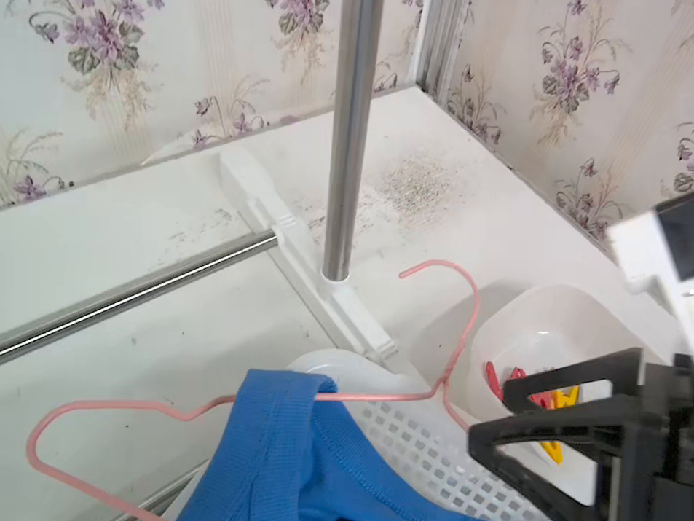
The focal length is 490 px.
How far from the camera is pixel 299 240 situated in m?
0.47

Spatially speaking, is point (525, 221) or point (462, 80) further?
point (462, 80)

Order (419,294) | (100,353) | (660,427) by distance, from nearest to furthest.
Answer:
(660,427)
(100,353)
(419,294)

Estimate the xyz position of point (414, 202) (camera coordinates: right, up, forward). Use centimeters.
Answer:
(8.4, 6.4, 58.7)

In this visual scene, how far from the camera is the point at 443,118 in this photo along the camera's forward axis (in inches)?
27.69

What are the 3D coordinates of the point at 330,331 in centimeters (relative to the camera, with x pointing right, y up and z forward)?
(-1.2, -6.1, 45.1)

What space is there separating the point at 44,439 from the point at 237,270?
0.19 m

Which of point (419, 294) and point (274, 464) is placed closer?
point (274, 464)

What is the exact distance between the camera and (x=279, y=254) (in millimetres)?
496

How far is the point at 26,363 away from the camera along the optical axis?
424 millimetres

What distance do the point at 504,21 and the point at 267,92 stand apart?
1.078ft

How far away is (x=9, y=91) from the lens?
19.86 inches

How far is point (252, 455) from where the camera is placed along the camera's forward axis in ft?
0.84

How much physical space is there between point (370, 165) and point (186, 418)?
0.35 m

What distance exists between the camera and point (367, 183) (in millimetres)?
601

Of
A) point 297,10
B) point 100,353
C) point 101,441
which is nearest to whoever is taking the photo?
point 101,441

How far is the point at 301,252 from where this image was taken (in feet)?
1.53

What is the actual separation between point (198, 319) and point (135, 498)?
146 mm

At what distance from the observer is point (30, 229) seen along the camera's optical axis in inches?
20.11

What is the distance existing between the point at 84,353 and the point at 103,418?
0.06 m

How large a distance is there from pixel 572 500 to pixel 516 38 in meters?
0.61

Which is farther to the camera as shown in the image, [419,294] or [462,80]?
[462,80]

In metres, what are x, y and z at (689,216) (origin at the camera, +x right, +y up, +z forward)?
(0.132, 0.016, 0.171)
